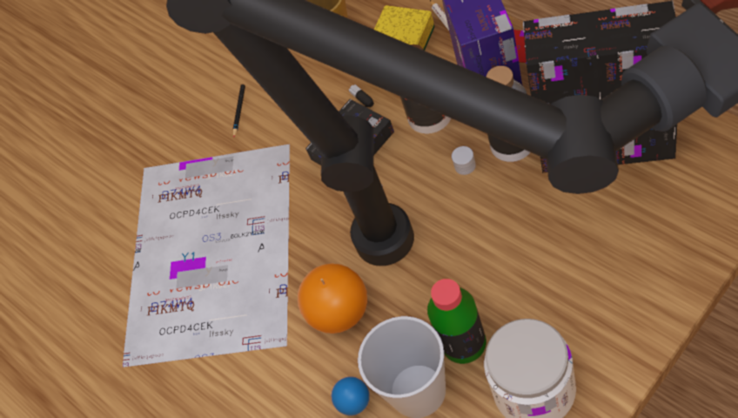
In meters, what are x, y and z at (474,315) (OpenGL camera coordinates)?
(0.112, -0.113, -1.054)

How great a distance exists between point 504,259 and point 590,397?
196 millimetres

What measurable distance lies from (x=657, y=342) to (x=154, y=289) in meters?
0.62

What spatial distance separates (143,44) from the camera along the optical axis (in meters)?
1.51

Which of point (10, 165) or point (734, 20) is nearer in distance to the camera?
point (10, 165)

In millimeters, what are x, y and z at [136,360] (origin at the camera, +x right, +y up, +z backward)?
(-285, -186, -1221)

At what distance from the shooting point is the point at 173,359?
1.21 m

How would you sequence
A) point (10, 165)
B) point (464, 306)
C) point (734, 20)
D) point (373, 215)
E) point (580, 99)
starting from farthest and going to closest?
point (734, 20)
point (10, 165)
point (373, 215)
point (464, 306)
point (580, 99)

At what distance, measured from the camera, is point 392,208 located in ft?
3.97

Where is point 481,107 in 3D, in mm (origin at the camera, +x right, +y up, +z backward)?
(93, 83, -819)

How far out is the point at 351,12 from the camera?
56.97 inches

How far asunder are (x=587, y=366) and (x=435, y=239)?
0.24 meters

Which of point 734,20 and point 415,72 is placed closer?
point 415,72

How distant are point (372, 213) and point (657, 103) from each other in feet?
1.31

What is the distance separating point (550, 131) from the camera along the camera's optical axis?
0.81 metres

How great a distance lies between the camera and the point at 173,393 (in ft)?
3.89

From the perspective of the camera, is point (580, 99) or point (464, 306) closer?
point (580, 99)

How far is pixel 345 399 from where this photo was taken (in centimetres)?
108.8

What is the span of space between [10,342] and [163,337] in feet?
0.70

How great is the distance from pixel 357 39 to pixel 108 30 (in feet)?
2.72

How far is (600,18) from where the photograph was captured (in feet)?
3.50

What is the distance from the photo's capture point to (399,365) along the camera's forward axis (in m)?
1.12

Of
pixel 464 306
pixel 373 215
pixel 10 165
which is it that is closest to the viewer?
pixel 464 306
